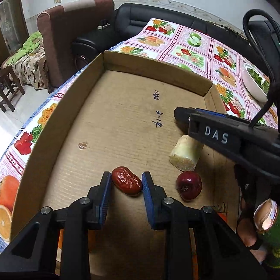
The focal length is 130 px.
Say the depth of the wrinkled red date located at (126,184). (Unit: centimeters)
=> 11.0 cm
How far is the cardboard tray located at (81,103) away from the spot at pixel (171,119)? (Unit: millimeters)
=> 124 mm
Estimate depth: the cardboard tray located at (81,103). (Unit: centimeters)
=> 16.2 cm
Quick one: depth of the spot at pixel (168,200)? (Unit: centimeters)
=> 8.0 cm
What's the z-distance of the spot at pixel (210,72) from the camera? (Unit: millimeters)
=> 284 mm
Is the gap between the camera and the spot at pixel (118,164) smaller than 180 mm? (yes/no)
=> yes
